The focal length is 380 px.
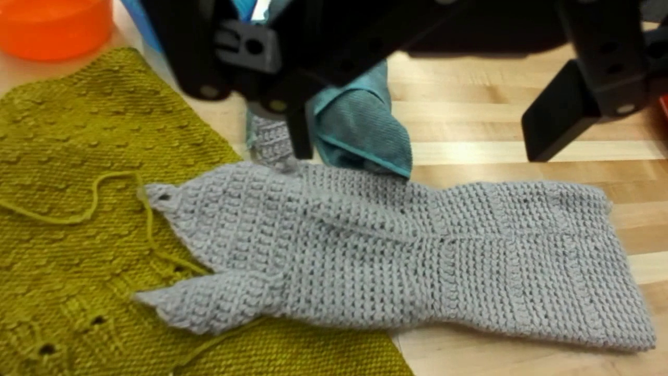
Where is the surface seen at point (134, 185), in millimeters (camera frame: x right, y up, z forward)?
(-117, 1, 226)

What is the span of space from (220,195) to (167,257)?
0.044 m

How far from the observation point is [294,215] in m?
0.214

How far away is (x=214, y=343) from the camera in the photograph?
197 millimetres

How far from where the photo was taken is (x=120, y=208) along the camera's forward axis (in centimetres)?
21.9

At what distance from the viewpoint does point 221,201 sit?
216 millimetres

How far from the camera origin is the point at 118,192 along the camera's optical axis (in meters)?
0.223

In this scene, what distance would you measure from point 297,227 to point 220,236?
4.2cm

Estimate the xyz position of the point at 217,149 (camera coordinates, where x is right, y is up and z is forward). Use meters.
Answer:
(-0.075, 0.025, 0.246)

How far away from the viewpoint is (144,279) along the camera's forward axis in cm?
20.6

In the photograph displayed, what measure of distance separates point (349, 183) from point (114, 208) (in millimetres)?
137

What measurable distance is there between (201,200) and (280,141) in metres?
0.059

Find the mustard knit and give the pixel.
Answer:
(68, 157)

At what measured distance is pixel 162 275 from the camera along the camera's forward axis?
0.679 ft

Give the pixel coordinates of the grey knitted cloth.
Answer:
(396,261)

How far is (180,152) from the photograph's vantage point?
0.797 feet
